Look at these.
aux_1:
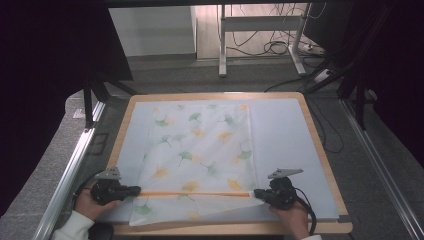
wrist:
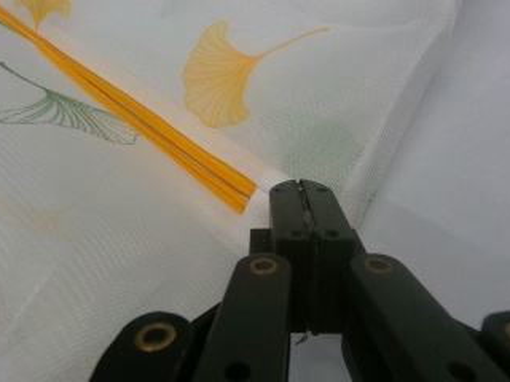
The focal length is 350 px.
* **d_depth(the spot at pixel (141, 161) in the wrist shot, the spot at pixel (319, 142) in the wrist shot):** 0.031 meters
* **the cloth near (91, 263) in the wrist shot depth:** 0.112 meters
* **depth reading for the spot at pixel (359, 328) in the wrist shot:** 0.065 meters
